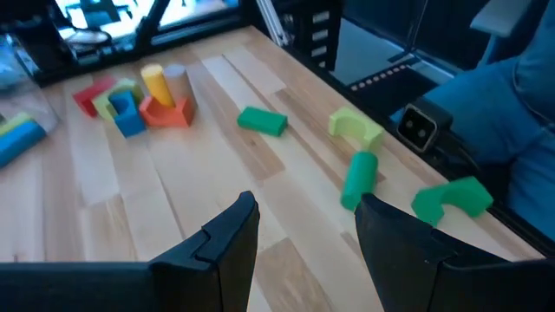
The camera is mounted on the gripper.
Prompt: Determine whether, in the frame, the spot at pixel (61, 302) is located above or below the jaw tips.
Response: Below

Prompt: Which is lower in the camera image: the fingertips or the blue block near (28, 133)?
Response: The fingertips

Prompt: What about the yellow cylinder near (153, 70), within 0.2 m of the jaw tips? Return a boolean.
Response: False

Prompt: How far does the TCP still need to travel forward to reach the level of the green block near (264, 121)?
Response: 0.260 m

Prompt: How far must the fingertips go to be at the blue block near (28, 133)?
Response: 0.425 m

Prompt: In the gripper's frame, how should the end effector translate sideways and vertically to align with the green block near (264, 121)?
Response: Left 0.031 m, down 0.023 m

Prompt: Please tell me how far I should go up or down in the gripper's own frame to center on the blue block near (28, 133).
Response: Down 0.037 m

